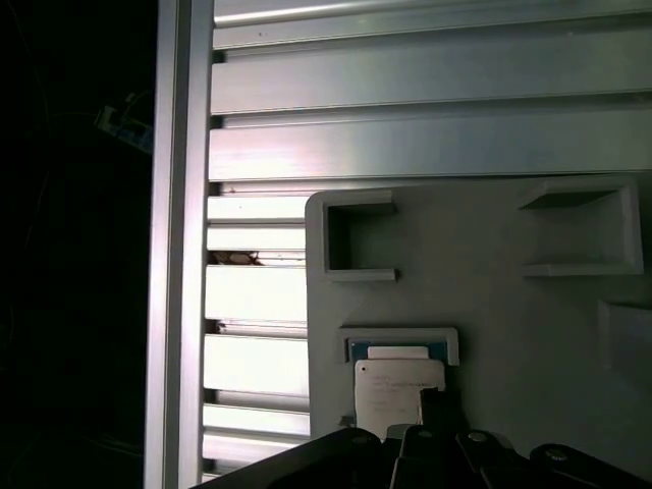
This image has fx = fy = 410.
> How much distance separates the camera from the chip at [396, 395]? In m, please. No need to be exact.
0.18 meters
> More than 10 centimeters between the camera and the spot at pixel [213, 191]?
yes
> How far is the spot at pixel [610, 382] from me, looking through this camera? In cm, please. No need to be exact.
17 centimeters
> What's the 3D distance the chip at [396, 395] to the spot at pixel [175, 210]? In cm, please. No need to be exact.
16 centimeters
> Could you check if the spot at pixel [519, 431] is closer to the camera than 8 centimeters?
no
